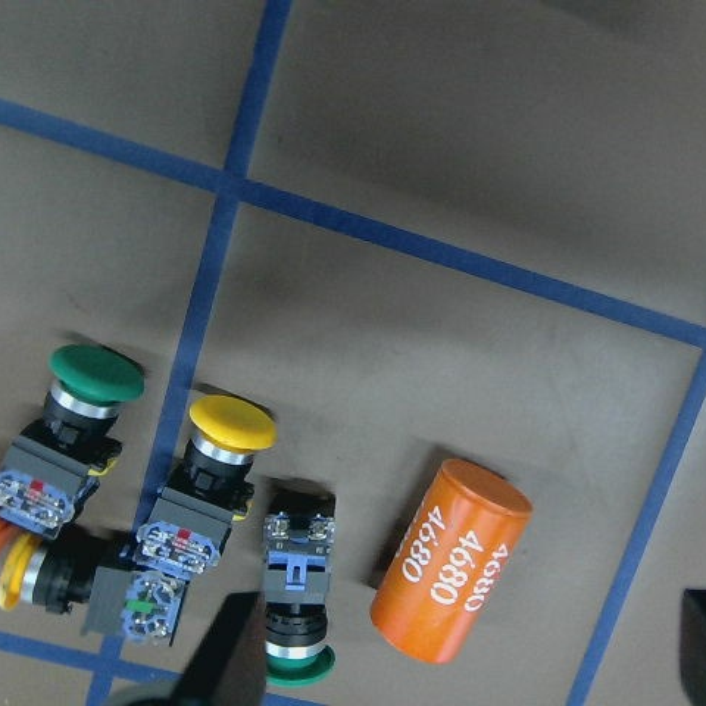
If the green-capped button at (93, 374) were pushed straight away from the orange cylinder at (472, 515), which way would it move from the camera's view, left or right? Left
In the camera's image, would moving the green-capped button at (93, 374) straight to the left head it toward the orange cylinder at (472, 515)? No
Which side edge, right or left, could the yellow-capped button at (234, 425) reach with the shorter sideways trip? Left
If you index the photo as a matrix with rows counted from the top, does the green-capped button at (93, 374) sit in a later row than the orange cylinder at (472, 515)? No
